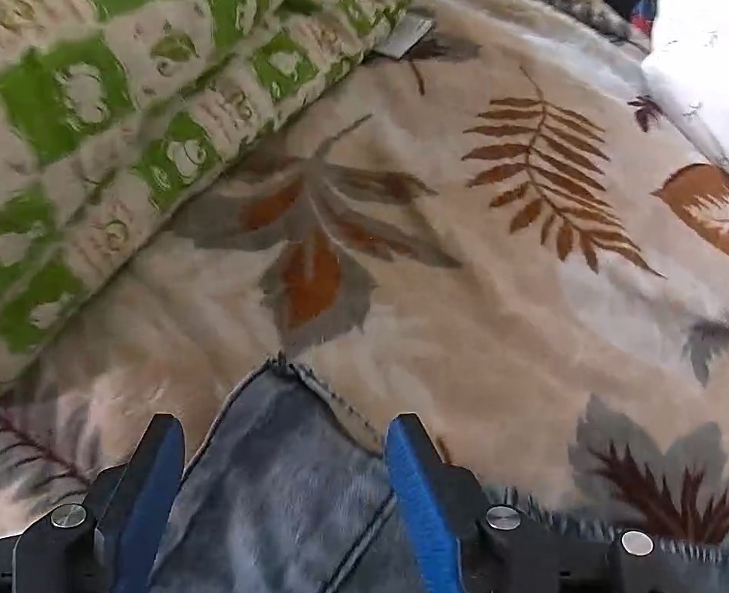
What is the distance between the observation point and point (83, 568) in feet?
0.191

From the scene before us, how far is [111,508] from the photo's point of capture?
0.072 metres

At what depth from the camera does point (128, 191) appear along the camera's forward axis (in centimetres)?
18.6

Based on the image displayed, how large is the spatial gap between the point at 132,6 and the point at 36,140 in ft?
0.192

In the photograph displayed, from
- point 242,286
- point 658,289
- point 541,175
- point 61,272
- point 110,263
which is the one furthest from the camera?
point 541,175

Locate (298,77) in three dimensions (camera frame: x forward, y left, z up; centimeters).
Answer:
(25.4, 3.5, 12.7)

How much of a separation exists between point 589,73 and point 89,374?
0.419 meters

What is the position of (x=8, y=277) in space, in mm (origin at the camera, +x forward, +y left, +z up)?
(129, 121, 7)

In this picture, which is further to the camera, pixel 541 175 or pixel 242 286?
pixel 541 175

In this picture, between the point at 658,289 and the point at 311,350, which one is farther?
the point at 658,289

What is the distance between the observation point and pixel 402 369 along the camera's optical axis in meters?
0.212

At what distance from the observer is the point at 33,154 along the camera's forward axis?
4.66 inches

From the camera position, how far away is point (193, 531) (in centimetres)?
13.7

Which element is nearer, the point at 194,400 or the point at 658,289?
the point at 194,400

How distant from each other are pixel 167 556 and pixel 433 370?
136 millimetres

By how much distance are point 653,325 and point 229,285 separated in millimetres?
233

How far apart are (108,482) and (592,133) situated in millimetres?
354

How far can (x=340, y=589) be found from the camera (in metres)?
0.124

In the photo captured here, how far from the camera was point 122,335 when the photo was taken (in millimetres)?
196

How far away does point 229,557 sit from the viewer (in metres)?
0.132

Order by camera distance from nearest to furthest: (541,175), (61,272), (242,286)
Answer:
(61,272), (242,286), (541,175)

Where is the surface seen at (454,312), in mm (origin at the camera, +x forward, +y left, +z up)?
(230, -44, -8)

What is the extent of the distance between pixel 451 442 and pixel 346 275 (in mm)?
93
